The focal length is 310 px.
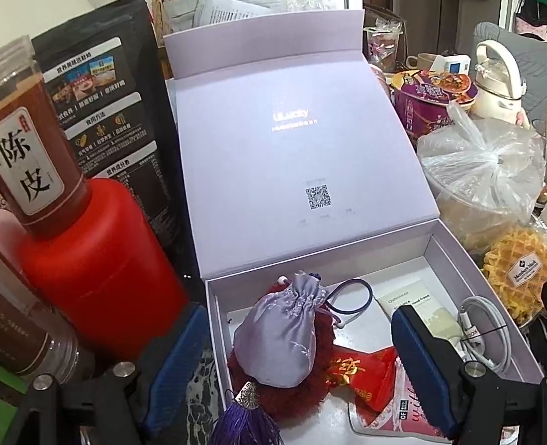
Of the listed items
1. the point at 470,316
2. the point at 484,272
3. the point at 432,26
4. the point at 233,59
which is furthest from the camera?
the point at 432,26

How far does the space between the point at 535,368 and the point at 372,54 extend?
27.45 inches

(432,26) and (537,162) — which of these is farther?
(432,26)

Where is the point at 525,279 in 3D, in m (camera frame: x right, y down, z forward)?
(0.232, 0.053, 0.207)

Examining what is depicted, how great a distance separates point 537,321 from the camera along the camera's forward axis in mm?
214

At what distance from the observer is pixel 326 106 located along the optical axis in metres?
0.287

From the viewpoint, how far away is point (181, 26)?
0.413 m

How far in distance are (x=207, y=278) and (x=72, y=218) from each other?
0.117 m

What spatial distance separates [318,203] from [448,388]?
20.2 cm

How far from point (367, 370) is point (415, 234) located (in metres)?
0.135

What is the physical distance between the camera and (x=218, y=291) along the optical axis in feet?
0.820

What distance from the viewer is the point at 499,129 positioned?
0.256 metres

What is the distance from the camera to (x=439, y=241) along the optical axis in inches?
10.22

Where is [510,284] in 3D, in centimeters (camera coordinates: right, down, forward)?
(21.5, 5.7, 21.3)

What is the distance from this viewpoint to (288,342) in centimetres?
17.0

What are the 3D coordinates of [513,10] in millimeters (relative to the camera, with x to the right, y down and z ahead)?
(1310, -1210, 981)

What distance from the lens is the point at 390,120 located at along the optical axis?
283 mm

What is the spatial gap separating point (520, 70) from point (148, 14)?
75.7 cm

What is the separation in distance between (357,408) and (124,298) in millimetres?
186

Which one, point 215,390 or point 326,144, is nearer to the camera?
point 215,390

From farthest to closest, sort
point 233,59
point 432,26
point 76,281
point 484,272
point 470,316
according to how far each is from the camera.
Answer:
point 432,26 → point 233,59 → point 484,272 → point 470,316 → point 76,281

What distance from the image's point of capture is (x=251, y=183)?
0.860ft
